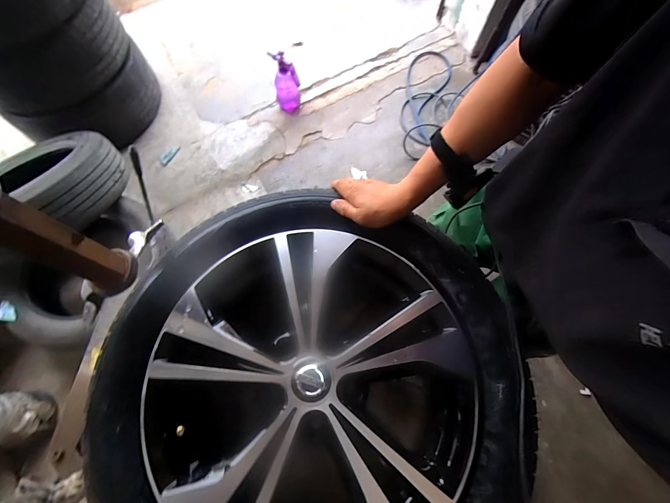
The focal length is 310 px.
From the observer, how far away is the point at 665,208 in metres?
0.192

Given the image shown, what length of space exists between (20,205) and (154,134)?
1550 millimetres

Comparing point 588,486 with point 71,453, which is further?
point 588,486

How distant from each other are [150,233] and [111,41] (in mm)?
1385

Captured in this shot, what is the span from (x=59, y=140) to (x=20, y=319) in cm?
73.0

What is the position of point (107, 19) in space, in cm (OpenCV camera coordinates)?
(-94.2, -96.0, 130.4)

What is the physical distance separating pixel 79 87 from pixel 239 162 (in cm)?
67.5

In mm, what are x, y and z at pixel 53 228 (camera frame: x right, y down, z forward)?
(-268, -22, 300)

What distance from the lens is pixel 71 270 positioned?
340 mm

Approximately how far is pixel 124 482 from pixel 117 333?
190 mm

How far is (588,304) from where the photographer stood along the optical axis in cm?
25.8

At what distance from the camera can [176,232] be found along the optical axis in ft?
4.699

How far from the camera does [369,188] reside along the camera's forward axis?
0.501m

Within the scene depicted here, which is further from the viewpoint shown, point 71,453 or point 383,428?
point 71,453

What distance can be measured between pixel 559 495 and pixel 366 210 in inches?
53.52

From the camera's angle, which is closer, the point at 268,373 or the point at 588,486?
the point at 268,373

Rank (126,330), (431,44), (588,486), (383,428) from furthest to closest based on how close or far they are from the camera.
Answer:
(431,44) > (588,486) > (383,428) > (126,330)

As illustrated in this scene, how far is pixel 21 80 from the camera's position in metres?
1.152

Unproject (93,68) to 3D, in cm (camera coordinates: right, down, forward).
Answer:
(-99.0, -75.0, 128.9)

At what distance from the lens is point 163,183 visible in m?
1.449

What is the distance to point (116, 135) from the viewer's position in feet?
4.941

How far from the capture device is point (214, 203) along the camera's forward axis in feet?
4.834

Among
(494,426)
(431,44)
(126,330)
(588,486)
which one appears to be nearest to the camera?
(494,426)
